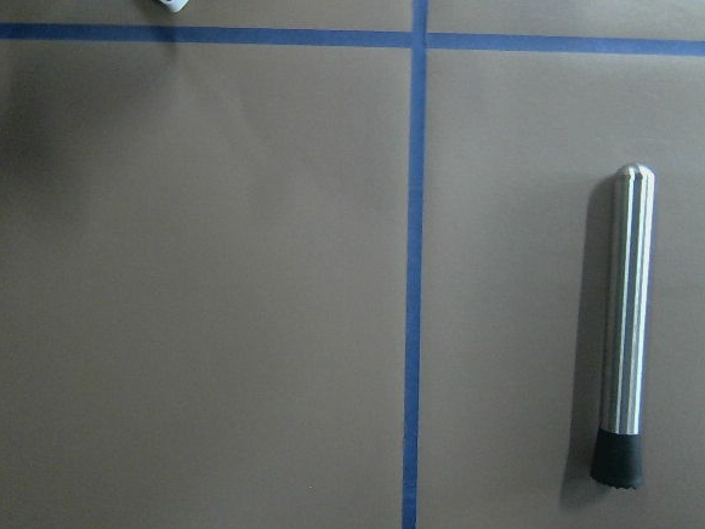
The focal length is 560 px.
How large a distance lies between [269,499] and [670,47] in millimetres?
397

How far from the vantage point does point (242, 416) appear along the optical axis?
0.371 m

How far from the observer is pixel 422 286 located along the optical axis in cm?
36.9

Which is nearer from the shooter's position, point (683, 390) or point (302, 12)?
point (302, 12)

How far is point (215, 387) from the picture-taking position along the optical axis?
1.211 ft

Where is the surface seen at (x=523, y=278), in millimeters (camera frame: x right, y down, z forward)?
(113, 9, 372)

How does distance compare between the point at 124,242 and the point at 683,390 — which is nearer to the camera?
the point at 124,242

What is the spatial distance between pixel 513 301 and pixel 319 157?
0.158 m

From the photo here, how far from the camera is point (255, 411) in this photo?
37.1 cm

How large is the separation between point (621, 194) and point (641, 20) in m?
0.113

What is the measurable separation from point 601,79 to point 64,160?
346 millimetres

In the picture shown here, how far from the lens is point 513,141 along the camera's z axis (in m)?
0.366

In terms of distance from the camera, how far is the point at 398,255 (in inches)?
14.47

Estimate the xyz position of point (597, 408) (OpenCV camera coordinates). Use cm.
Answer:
(16.7, 9.8, 38.2)

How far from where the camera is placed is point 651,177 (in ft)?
1.180

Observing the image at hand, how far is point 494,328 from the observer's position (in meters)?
0.373

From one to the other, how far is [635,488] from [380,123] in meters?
0.288

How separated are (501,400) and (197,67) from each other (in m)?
0.293

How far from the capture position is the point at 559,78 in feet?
1.199

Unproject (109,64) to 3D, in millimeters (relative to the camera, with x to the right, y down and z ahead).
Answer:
(-151, -124, 353)
